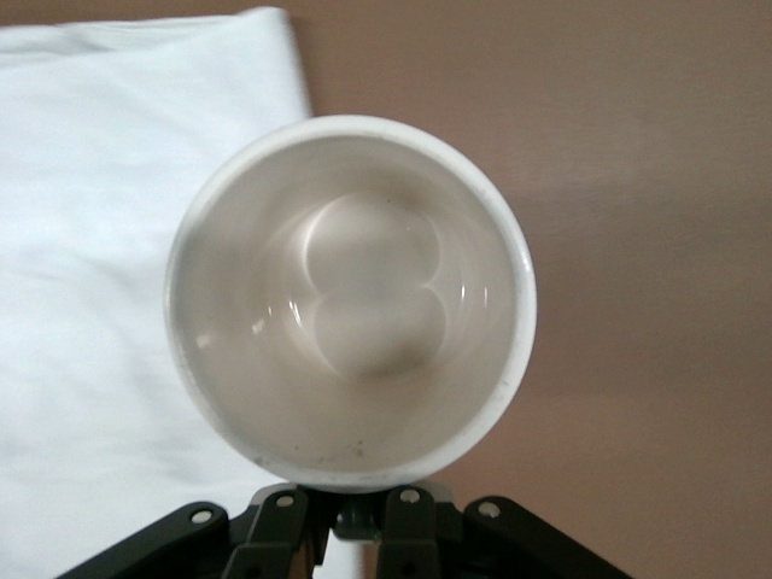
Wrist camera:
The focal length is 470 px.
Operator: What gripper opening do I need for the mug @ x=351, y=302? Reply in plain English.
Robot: Probably around 9.9 centimetres.
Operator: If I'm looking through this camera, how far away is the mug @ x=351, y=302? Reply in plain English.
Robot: Close to 20.4 centimetres.
